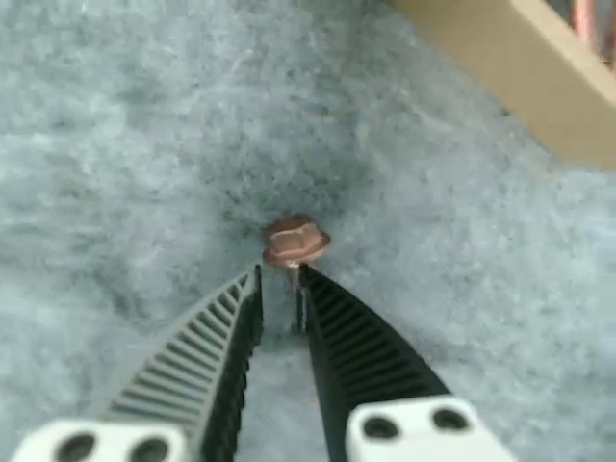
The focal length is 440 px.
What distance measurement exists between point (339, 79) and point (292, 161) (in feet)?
0.097

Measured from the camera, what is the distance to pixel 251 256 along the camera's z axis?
146 mm

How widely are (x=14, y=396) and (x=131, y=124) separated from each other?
0.317 ft

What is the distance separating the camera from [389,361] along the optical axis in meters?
0.092

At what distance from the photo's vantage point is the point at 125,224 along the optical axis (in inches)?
5.43

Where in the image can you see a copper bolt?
(295, 241)

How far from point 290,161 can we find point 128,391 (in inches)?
3.29

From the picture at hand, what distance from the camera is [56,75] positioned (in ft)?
0.413

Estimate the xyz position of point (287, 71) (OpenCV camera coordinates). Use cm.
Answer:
(-0.4, -4.9, 13.5)

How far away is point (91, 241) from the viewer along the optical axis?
13.7 cm

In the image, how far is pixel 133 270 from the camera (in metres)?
0.141

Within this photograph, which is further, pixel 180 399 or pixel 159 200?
pixel 159 200

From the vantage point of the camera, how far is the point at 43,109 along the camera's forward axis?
0.127 meters

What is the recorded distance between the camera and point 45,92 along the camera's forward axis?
0.415ft

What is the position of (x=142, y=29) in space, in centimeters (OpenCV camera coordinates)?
(-4.6, -5.8, 12.7)

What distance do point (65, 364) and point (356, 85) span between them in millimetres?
131

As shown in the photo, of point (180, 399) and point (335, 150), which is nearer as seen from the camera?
point (180, 399)
